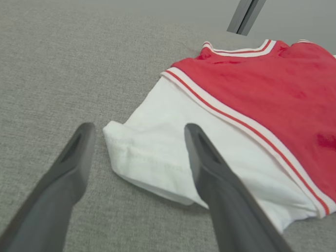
Depth reading at the white sleeve at pixel (x=158, y=155), in inches? Answer in JSON. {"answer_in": 6.3}
I need to know which is nearer the camera, the spot at pixel (x=20, y=192) or the spot at pixel (x=130, y=139). Answer in JSON. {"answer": "spot at pixel (x=20, y=192)"}
What is the depth value of the spot at pixel (x=50, y=83), in inches? Answer in JSON. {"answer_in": 7.4}
What's the straight distance from the spot at pixel (x=73, y=188) over to the white sleeve at pixel (x=158, y=155), in inches? Answer in JSON. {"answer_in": 3.4}
Camera distance of the spot at pixel (x=90, y=239), in inches? Answer in JSON. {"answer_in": 5.0}
